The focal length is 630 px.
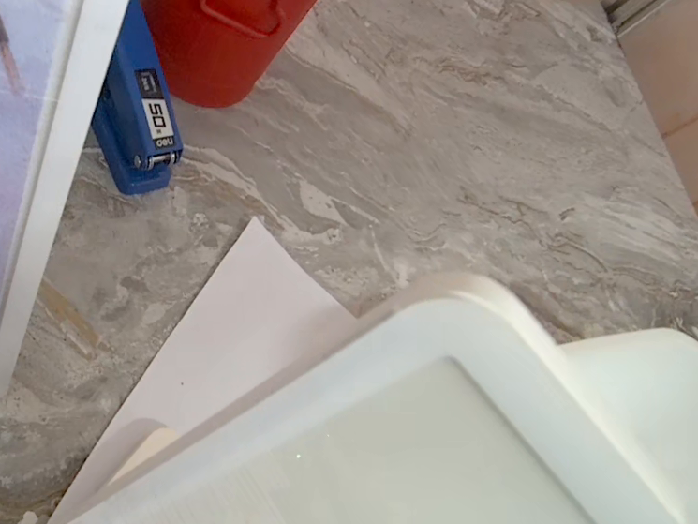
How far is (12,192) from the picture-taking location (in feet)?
0.533

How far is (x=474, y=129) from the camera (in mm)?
533

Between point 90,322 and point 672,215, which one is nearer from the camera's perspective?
point 90,322

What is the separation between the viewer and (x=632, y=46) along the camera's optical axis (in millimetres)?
780

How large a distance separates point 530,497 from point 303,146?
12.47 inches

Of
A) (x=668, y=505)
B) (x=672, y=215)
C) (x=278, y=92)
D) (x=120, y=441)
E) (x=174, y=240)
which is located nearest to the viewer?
(x=668, y=505)

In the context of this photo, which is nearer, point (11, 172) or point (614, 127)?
point (11, 172)

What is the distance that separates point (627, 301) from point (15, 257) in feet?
1.574

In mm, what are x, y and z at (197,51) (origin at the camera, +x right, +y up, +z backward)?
(-83, 108, -342)

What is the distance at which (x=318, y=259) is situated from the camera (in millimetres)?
387

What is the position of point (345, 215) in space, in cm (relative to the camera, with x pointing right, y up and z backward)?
(-0.6, 2.6, -41.5)

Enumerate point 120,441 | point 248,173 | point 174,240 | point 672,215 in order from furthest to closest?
1. point 672,215
2. point 248,173
3. point 174,240
4. point 120,441

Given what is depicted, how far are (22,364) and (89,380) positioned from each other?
3.2 centimetres

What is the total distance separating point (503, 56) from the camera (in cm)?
59.8

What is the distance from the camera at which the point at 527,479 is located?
0.123 meters

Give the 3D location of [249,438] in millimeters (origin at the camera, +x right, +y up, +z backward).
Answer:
(-22, -36, -138)

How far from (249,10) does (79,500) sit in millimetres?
236

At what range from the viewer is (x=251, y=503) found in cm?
14.5

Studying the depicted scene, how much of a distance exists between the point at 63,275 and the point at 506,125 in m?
0.386

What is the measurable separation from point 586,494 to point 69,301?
230 millimetres

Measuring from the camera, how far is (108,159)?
0.319 m

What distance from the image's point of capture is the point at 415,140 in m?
0.486

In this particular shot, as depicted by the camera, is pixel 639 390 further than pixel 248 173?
Yes
